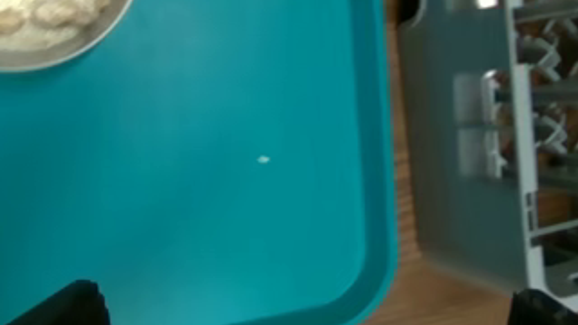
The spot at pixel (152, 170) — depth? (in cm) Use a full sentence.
The camera sees the spot at pixel (152, 170) at a depth of 33.6cm.
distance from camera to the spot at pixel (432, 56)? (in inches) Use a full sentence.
Measured from the camera, the spot at pixel (432, 56) is 13.8in away.
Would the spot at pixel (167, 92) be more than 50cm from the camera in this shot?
no
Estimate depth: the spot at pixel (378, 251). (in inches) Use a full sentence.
The z-distance from the camera to the spot at pixel (378, 251) is 15.0in.
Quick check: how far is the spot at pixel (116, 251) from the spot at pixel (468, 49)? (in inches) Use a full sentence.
The real-world distance between the spot at pixel (116, 251) and the spot at pixel (468, 49) is approximately 8.9in.
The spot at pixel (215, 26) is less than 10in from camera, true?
no
